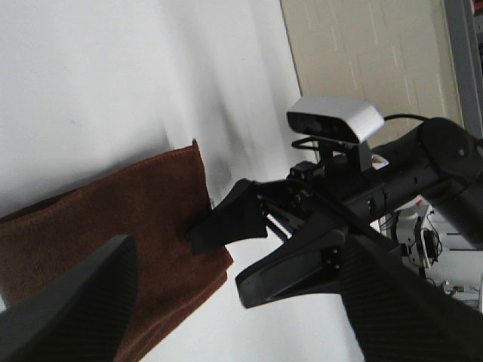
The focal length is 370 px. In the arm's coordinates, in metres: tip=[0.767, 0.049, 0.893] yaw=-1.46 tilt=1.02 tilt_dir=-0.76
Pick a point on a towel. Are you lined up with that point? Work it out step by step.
Towel: pixel (114, 225)
Going straight down, the gripper lands at: (19, 253)
Gap right in the image ≈ 0.058 m
Gap up in the image ≈ 0.018 m
Image right, in the arm's axes = (cos(yaw), sin(yaw)) = (cos(-1.46), sin(-1.46)) = (0.111, -0.994)
Image up, in the arm's axes = (-sin(yaw), cos(yaw)) = (0.994, 0.111)
Move = gap right × image right + gap up × image up = 0.058 × (0.111, -0.994) + 0.018 × (0.994, 0.111) = (0.024, -0.056) m
Target = tip + move = (0.767, 0.049) + (0.024, -0.056) = (0.791, -0.007) m
Length of the move = √(0.024² + (-0.056)²) = 0.061 m
Lined up (within 0.02 m)? 0.061 ≥ 0.02, so no
